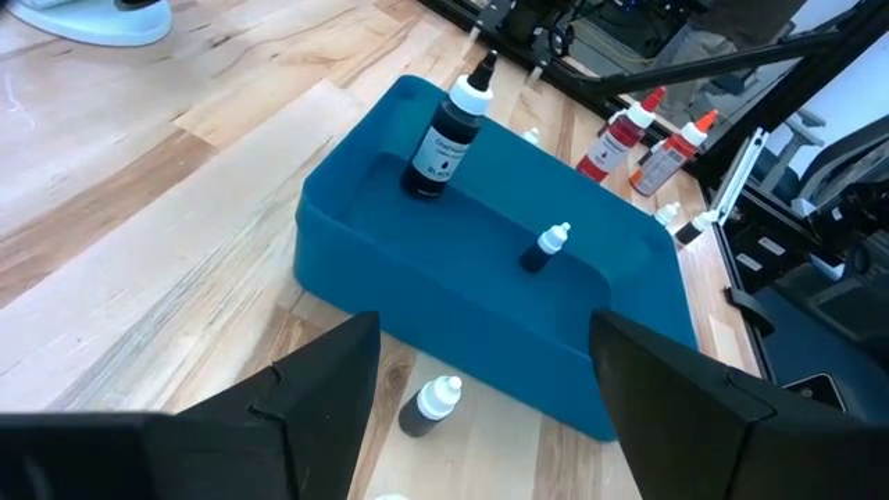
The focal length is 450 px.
Along the tool axis, the white cap at (471, 97) sits beyond the tool tip by 231 millimetres.
In image space, the end effector points at the white cap at (471, 97) after moving up.
